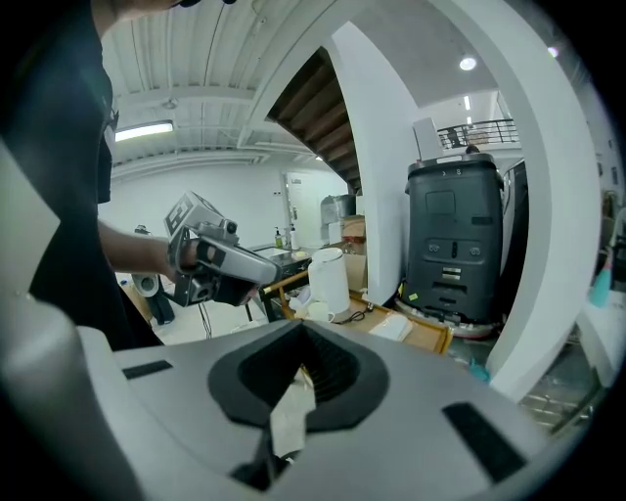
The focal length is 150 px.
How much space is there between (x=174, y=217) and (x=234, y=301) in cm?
15.7

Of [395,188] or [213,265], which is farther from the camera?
[395,188]

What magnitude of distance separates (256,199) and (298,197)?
1.085 meters

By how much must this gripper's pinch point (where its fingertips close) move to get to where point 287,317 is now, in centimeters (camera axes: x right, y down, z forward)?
(-8.5, 27.1, 56.3)

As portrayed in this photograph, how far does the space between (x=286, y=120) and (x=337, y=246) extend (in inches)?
83.51

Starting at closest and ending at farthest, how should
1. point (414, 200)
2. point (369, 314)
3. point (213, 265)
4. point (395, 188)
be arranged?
point (213, 265) < point (369, 314) < point (414, 200) < point (395, 188)

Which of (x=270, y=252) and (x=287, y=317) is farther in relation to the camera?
(x=270, y=252)

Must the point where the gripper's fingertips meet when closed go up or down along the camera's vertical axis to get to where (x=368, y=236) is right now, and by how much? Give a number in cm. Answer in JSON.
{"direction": "up", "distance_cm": 14.2}

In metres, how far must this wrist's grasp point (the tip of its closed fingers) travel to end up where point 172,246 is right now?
0.196

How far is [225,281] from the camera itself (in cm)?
20.4

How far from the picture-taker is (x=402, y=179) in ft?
3.395

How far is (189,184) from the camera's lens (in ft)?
7.706

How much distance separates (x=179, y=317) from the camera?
1.681 meters

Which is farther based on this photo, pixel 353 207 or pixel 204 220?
pixel 353 207

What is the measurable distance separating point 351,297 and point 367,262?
0.389m

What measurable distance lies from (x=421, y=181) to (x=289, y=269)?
2.935 ft

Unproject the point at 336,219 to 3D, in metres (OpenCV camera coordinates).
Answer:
(0.450, -0.447, 2.129)

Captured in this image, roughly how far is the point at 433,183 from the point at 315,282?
2.673ft

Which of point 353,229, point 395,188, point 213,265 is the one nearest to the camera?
point 213,265

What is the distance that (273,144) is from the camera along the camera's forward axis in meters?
2.491

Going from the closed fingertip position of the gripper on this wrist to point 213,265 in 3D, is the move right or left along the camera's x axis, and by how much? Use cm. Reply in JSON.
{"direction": "left", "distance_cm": 10.5}

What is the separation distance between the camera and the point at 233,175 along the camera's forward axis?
9.243 ft

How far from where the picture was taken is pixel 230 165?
275.2cm

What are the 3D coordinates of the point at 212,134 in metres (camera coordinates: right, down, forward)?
(-1.704, -2.104, 2.015)

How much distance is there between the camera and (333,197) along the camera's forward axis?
7.060ft

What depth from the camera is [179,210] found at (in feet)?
0.576

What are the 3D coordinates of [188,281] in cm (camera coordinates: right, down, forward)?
(-16.7, 4.5, 17.5)
